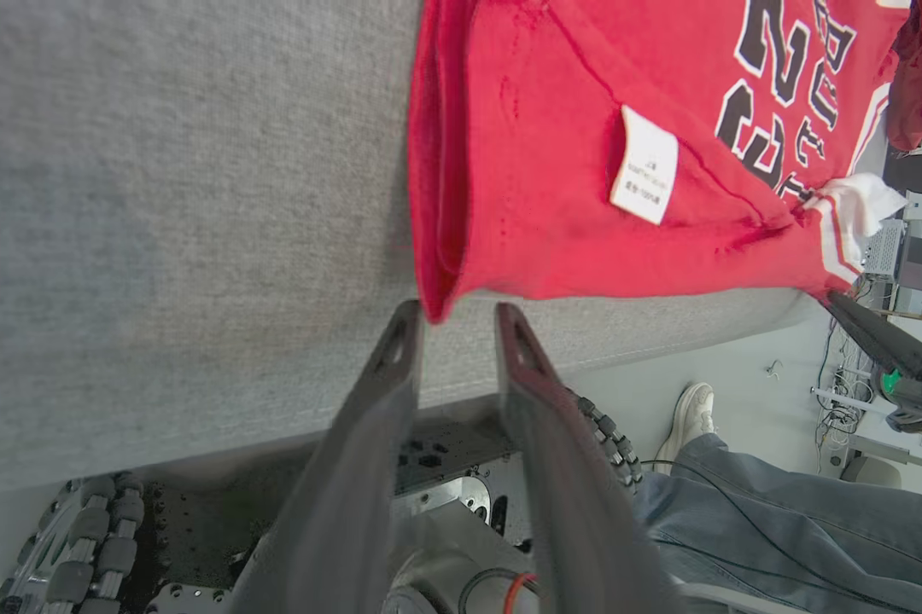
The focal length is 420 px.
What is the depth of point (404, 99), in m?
0.09
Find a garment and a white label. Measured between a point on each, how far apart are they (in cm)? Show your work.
Garment: at (879, 538), depth ≈ 56.1 cm
White label: at (644, 177), depth ≈ 13.3 cm
Difference across the image ≈ 70.3 cm
Depth difference = 56.1 - 13.3 = 42.8 cm
Distance = √(difference across the image² + depth difference²) = √(70.3² + 42.8²) = 82.3 cm
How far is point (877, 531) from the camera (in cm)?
57.2
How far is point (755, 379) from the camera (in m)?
1.30
